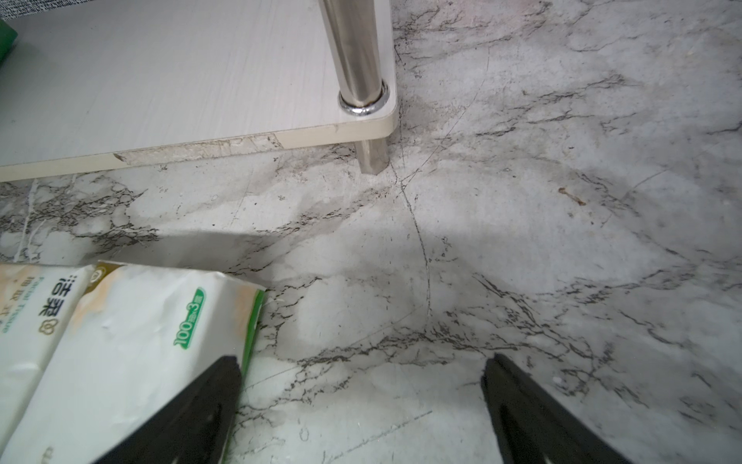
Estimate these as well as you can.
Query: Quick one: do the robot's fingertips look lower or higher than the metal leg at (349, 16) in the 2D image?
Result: Lower
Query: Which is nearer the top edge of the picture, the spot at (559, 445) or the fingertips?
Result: The fingertips
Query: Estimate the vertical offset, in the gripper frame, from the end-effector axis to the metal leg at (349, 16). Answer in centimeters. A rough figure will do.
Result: 11 centimeters up
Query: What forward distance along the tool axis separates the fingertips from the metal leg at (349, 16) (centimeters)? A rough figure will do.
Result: Around 8 centimeters
